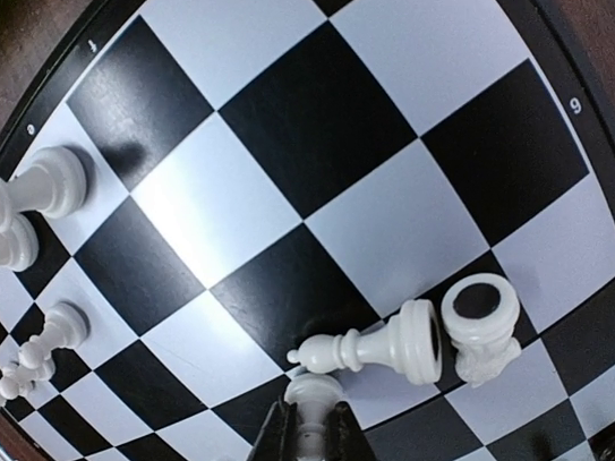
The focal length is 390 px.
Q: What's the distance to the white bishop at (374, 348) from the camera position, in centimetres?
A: 8.3 centimetres
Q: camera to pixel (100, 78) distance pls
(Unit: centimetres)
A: 8.1 centimetres
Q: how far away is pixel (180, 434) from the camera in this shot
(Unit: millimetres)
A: 118 millimetres
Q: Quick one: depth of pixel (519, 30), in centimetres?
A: 6.7 centimetres
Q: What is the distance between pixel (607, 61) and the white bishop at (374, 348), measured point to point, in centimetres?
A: 10.1 centimetres
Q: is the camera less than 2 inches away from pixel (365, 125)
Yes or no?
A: no
